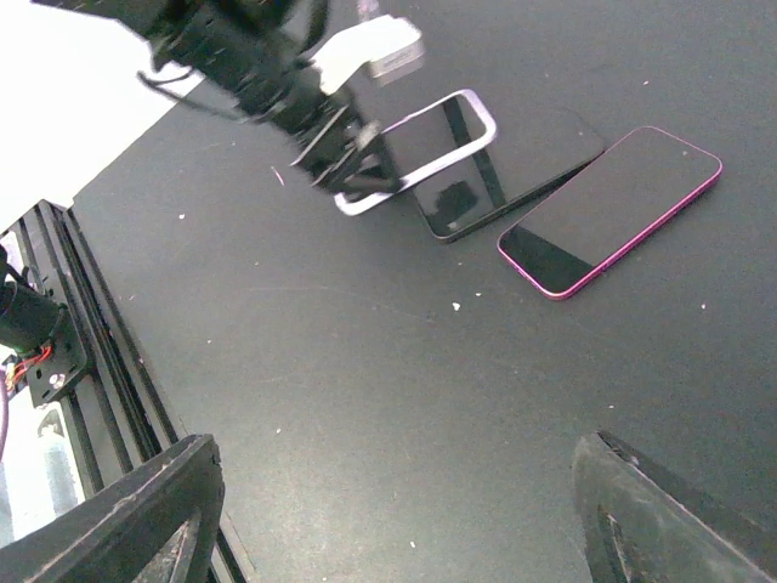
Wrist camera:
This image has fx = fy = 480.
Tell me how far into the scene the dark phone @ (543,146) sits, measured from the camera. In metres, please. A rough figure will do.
0.38 m

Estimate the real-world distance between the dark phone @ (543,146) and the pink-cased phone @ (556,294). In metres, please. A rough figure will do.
0.14 m

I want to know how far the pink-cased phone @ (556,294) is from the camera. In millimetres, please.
318 mm

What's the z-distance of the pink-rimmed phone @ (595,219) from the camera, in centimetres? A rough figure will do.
33 cm

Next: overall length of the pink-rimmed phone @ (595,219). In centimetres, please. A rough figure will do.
15 cm

